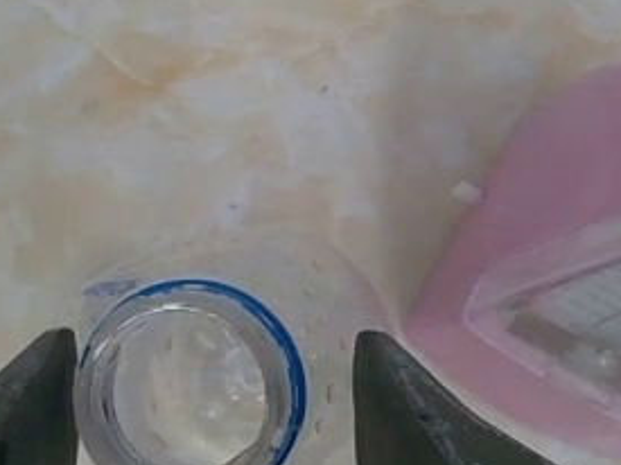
Prompt: what depth is the point at (608,100) at
Give it in m. No need to be exact. Number only.
Response: 0.27

Prompt: From the camera, how far is the point at (215,204) in m? No need to be exact. Number only.
Response: 0.36

Prompt: depth check: the point at (592,398) beyond the point at (134,375)?
Response: Yep

Prompt: Of the point at (134,244) and the point at (274,384), is the latter farther from the camera?
Response: Nope

Prompt: Compute the depth of the point at (111,369) in camera coordinates. Give it in m. No need to be exact. Number only.
Response: 0.15

Prompt: Between the point at (592,398) and the point at (111,369), how far is it in m? No need to be exact. Number only.
Response: 0.18

Prompt: What's the straight distance from the point at (134,375) over to the point at (215,204) in m? No need to be exact. Number only.
Response: 0.21

